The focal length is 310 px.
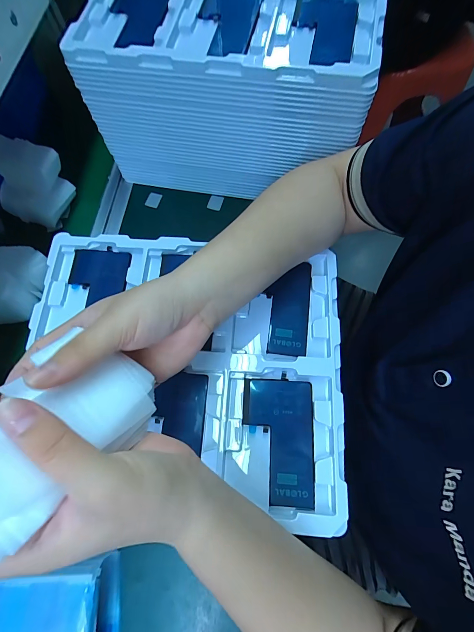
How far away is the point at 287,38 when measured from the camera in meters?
0.334

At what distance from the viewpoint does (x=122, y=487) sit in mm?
137

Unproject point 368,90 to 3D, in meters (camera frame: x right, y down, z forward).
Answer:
(0.124, -0.211, 0.304)

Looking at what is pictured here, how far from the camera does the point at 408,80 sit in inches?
35.66

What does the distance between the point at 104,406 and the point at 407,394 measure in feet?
0.720

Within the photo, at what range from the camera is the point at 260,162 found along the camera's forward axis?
40.1 centimetres

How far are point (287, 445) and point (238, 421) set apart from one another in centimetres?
4.9

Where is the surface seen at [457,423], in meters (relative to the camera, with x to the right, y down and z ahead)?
(0.145, 0.072, 0.199)

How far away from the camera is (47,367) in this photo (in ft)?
0.516

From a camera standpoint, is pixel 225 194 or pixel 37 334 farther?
pixel 225 194

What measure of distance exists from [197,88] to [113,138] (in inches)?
5.81

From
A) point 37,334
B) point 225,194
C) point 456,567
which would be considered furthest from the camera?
point 225,194

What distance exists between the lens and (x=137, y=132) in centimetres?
39.7

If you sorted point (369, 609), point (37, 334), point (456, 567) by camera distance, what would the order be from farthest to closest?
point (37, 334), point (369, 609), point (456, 567)

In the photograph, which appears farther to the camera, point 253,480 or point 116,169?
point 116,169

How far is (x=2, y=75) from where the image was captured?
0.297 metres

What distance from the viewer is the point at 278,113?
0.337m

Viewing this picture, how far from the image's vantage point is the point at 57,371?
15.9 centimetres

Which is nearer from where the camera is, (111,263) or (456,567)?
(456,567)

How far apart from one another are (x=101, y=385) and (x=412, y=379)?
224 millimetres

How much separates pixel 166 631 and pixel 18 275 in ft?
1.383

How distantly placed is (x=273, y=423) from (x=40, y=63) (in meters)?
0.707

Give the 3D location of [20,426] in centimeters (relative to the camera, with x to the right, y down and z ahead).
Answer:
(-9.5, 4.9, 13.0)
